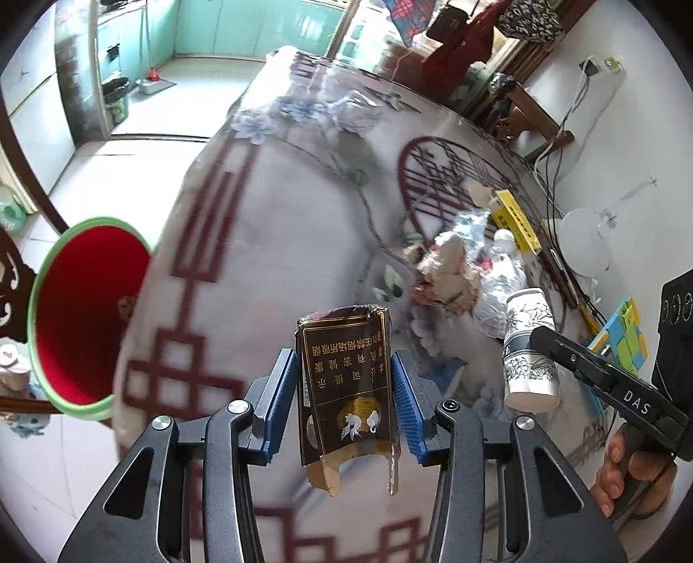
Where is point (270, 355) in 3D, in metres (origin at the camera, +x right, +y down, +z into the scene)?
(-0.052, 0.052, 0.188)

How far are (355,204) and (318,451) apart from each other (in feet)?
0.787

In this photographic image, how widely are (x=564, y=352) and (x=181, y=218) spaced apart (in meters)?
0.318

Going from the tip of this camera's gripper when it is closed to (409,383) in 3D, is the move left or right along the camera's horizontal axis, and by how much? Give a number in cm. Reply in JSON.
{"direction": "right", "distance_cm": 2.6}

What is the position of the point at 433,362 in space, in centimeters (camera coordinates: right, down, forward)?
(8.7, 7.4, 23.4)

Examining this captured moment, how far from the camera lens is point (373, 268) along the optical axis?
0.251 metres

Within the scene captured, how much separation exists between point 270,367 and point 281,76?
46.5cm

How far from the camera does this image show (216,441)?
2.35 inches

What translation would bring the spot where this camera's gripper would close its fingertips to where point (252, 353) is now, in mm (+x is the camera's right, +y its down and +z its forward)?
(-65, 16, 52)

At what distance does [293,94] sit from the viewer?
0.338m

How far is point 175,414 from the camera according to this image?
0.144 meters

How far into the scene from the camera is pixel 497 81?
2.376ft

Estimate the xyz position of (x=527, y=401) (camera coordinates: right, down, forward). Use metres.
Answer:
(0.138, 0.087, 0.147)

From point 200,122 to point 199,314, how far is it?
1.581 meters

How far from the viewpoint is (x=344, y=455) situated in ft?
0.332

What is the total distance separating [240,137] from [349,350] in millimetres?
278

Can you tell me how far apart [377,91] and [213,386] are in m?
0.578

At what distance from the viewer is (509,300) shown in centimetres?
18.7

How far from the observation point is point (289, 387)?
97mm

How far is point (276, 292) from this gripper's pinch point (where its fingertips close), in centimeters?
9.7

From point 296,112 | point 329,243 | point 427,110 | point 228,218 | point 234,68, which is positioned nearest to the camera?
point 228,218

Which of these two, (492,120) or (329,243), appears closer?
(329,243)

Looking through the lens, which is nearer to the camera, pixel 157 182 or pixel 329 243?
pixel 329 243

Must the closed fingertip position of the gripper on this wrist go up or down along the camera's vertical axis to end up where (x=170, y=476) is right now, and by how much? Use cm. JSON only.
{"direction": "down", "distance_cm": 1.7}

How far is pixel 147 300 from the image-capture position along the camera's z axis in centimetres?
16.7

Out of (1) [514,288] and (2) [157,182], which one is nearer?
(1) [514,288]

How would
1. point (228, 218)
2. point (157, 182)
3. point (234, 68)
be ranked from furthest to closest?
point (234, 68), point (157, 182), point (228, 218)
